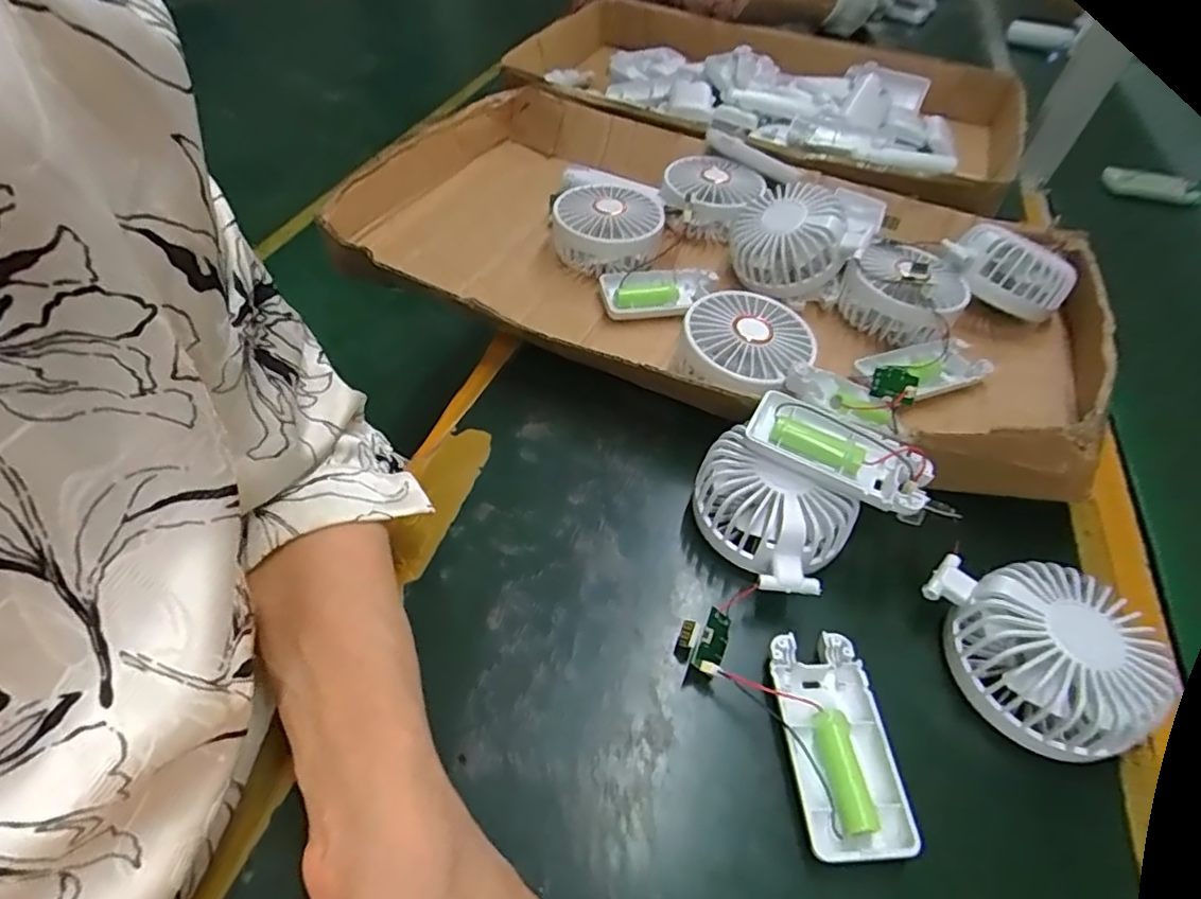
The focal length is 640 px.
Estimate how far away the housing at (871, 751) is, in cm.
28.8
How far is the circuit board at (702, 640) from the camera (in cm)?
31.2
